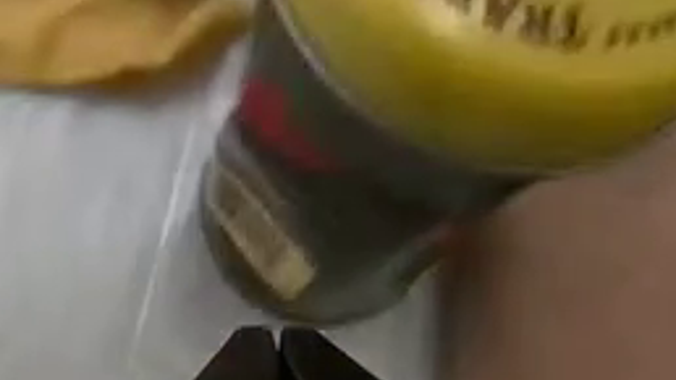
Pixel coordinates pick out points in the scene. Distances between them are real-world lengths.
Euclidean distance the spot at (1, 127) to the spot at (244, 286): 6.2 centimeters
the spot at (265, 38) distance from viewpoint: 9.3 centimeters
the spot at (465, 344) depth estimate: 16.3 centimeters
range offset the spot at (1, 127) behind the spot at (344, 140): 8.1 centimeters
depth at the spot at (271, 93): 9.9 centimeters
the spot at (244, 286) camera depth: 16.4 centimeters
